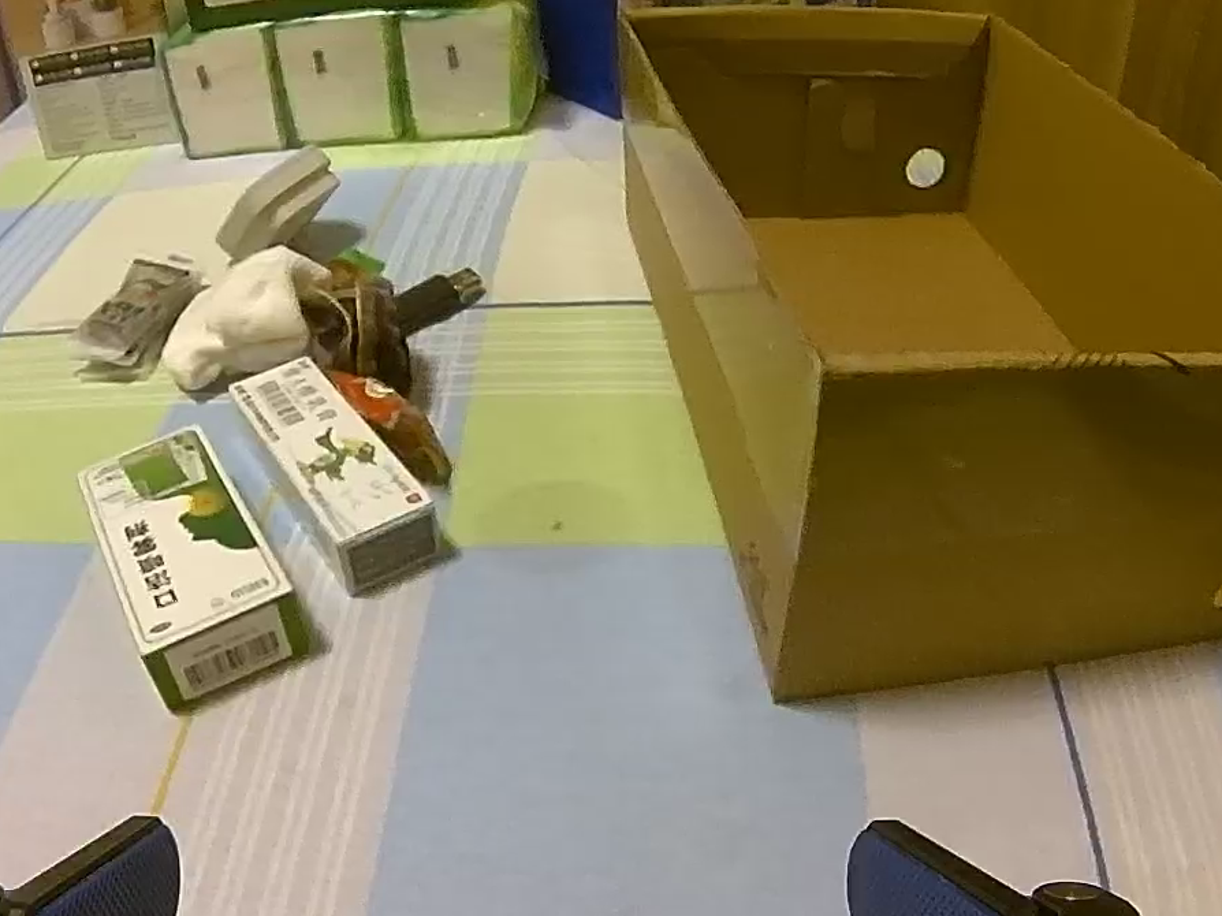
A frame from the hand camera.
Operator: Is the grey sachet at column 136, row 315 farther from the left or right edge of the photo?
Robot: Right.
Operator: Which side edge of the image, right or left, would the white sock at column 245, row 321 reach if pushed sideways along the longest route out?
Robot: Right.
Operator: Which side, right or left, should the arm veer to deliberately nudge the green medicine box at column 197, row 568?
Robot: Left.
